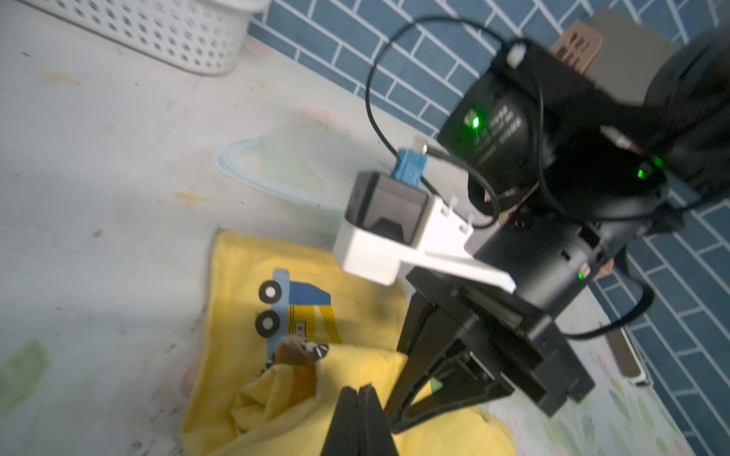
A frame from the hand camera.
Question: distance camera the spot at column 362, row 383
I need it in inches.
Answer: 5.2in

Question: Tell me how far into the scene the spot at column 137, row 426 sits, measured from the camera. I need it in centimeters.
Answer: 13.1cm

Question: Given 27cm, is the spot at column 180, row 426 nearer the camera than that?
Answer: Yes

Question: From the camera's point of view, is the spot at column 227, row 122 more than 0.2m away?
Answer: Yes

